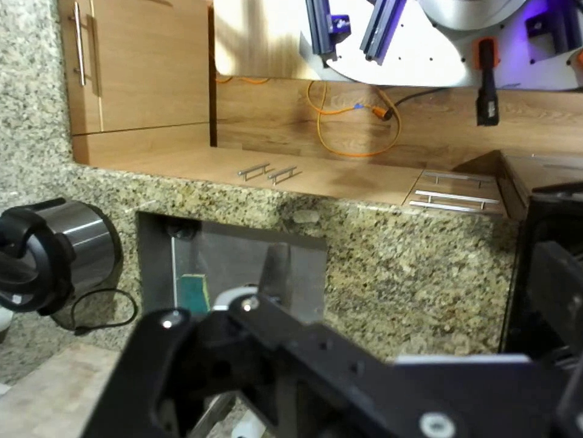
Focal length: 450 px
the counter at (412, 274) depth estimate ... 0.96 meters.
further back: pixel (362, 154) or pixel (7, 204) ... Pixel (362, 154).
larger camera distance pixel (326, 178) or pixel (390, 261) ... Pixel (326, 178).
pixel (51, 112) camera depth ... 1.19 meters.
pixel (122, 36)-pixel (463, 172) closer to camera ... Pixel (122, 36).
Euclidean the counter at (412, 274)–pixel (390, 261) ... 0.06 meters.
direct distance pixel (362, 154)–pixel (463, 172) ... 0.40 meters.
Distance (pixel (7, 204), pixel (51, 112)) ... 0.34 meters.
